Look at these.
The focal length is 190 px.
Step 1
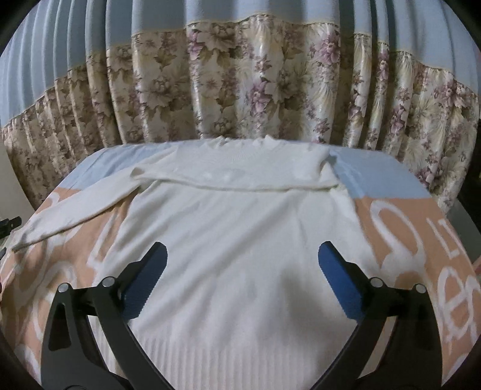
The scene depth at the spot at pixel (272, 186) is thirty-two centimetres.
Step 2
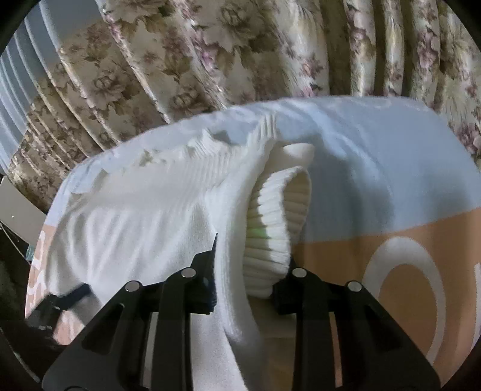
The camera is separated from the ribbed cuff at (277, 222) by nine centimetres.
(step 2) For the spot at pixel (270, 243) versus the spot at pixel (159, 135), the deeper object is the spot at pixel (159, 135).
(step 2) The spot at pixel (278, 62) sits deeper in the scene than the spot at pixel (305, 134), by eighteen centimetres.
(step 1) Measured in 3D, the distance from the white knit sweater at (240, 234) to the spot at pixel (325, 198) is sixteen centimetres.
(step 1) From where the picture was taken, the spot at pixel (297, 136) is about sixty-nine centimetres away.
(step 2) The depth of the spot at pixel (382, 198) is fourteen centimetres.
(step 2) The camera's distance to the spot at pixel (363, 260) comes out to twelve centimetres.
